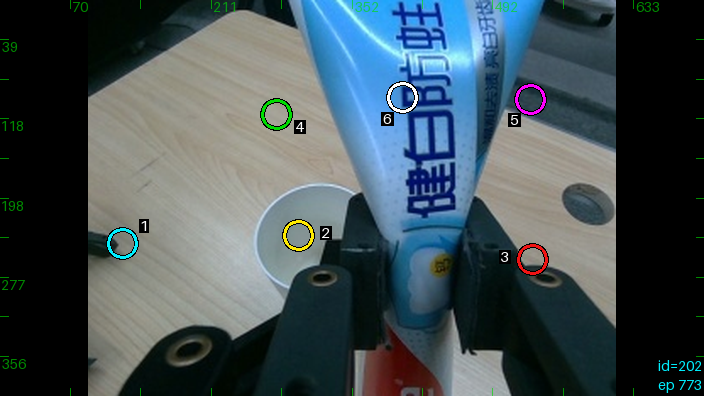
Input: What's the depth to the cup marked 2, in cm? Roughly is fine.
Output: 27
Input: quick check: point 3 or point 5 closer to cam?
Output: point 3
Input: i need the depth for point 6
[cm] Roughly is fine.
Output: 7
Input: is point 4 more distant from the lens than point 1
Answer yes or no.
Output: yes
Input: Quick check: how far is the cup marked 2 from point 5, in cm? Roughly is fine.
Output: 138
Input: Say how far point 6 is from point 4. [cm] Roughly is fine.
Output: 38
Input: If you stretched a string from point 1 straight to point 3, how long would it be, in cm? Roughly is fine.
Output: 37
